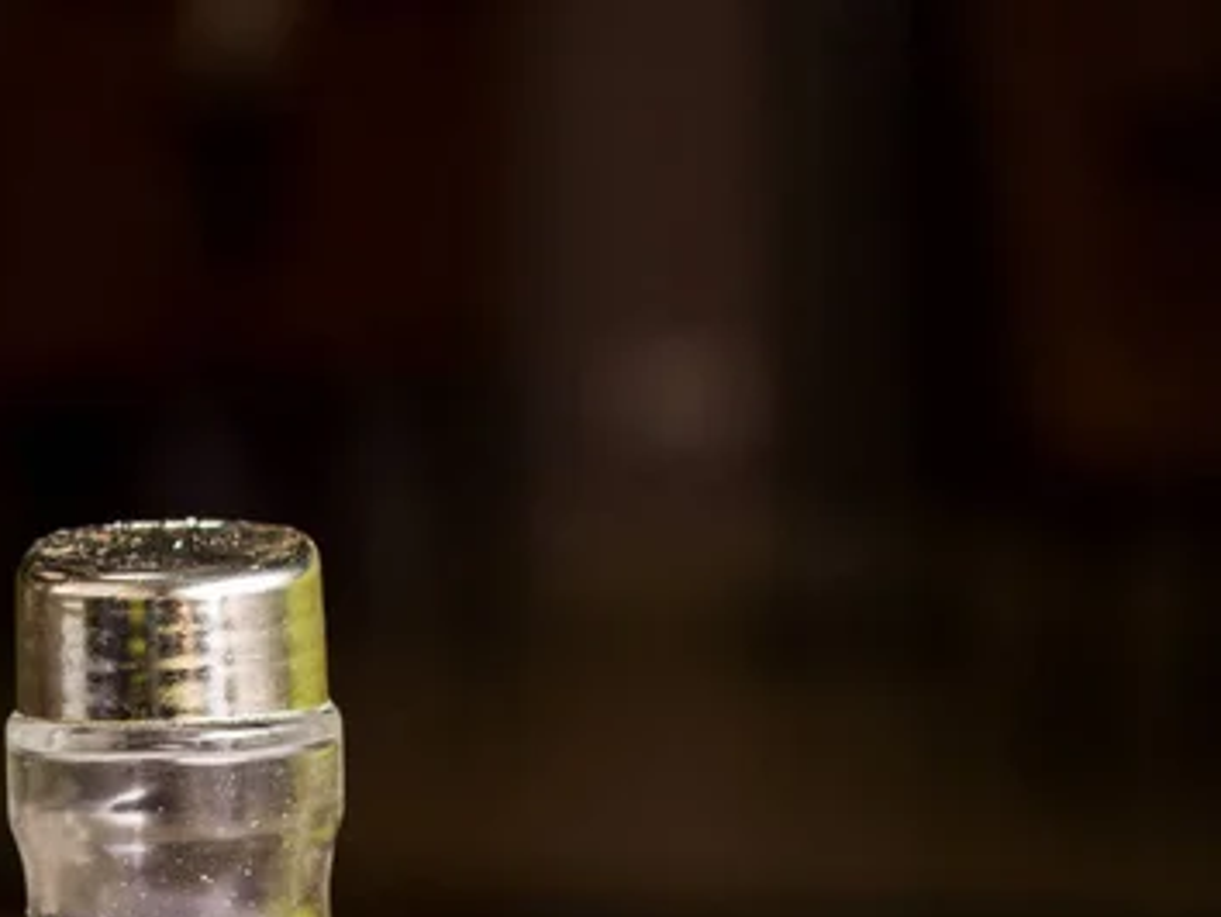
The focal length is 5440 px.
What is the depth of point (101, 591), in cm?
55.3
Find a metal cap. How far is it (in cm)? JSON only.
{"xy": [170, 625], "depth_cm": 55.2}
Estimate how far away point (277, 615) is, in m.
0.556
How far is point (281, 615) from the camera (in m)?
0.557
